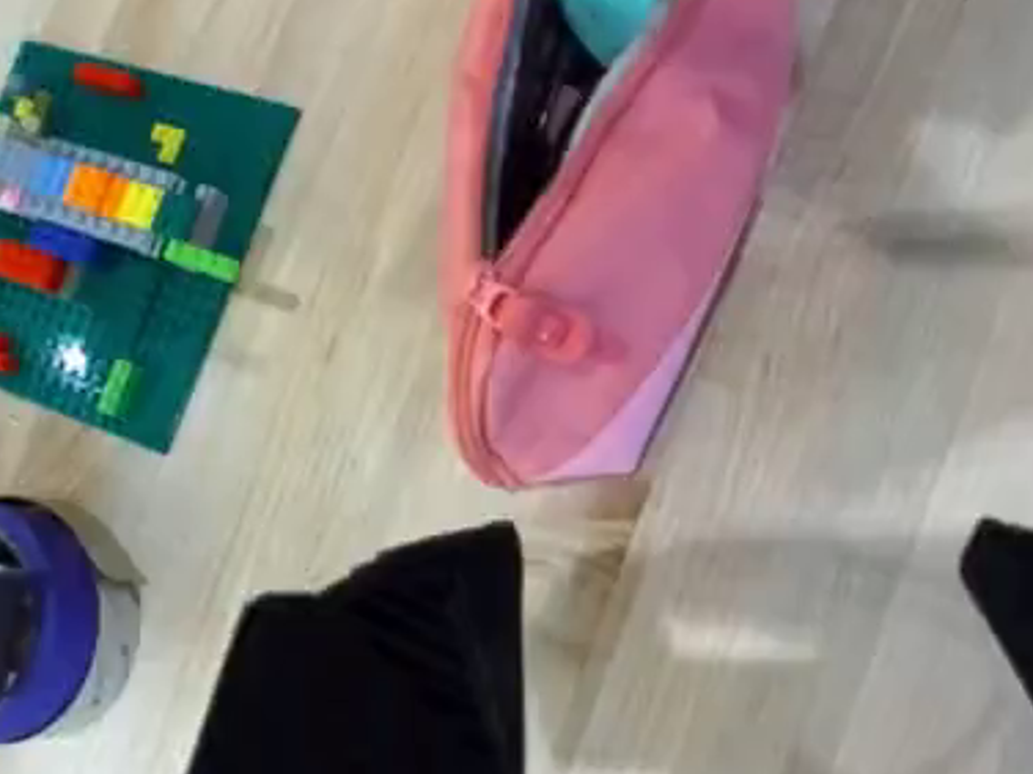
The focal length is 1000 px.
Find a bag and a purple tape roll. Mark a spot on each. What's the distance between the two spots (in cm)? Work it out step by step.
Bag: at (594, 234), depth: about 30.5 cm
Purple tape roll: at (9, 522), depth: about 38.6 cm
Gap in the image plane: about 23.8 cm
Depth gap = 38.6 - 30.5 = 8.1 cm
Total distance = sqrt(gap in the image plane^2 + depth gap^2) = sqrt(23.8^2 + 8.1^2) = 25.1 cm
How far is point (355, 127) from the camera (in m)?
0.427
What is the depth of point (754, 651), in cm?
35.2
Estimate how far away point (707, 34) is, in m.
0.303
